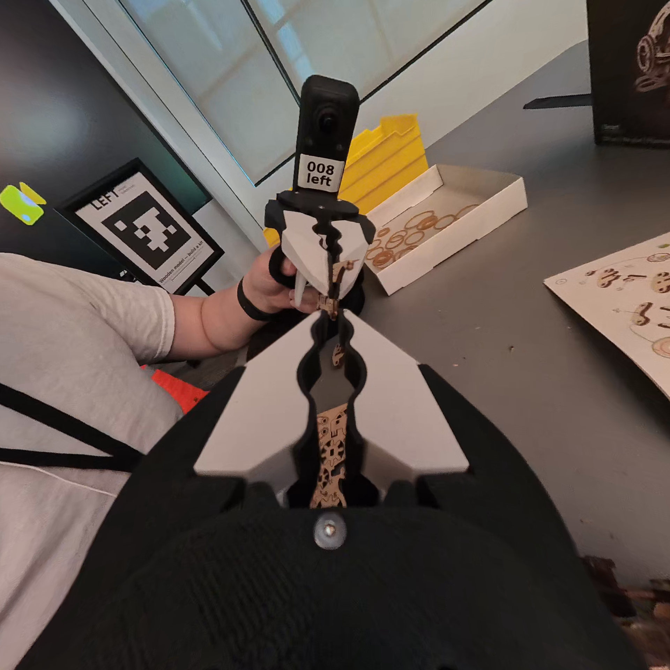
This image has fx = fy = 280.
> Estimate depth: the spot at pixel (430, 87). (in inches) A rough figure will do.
The spot at pixel (430, 87) has a depth from the camera of 88 in.
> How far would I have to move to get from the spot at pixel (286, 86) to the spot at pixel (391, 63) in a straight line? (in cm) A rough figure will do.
Straight-line distance, the spot at pixel (286, 86) to the spot at pixel (391, 63): 84 cm.
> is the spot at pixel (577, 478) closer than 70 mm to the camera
no
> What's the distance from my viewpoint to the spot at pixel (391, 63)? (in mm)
The spot at pixel (391, 63) has a depth from the camera of 2190 mm.
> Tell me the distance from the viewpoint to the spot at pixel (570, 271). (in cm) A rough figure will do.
The spot at pixel (570, 271) appears at a camera distance of 21 cm.
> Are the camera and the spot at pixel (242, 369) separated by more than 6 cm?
yes
